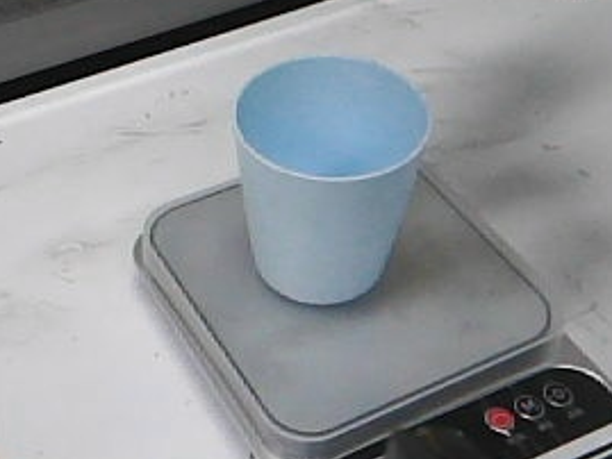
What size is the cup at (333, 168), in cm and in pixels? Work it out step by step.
True size ≈ 9.9 cm
Edge pixels: (333, 57), (333, 303)
Size in the image = 303 − 57 = 246 px
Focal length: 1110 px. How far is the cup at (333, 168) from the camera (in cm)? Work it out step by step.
Depth = focal length × true size / size in the image = 1110 × 9.9 / 246 = 44.7 cm
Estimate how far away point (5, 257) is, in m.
0.539
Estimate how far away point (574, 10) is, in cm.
68.3
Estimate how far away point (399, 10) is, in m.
0.687
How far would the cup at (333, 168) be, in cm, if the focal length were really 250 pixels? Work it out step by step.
Depth = focal length × true size / size in the image = 250 × 9.9 / 246 = 10.1 cm
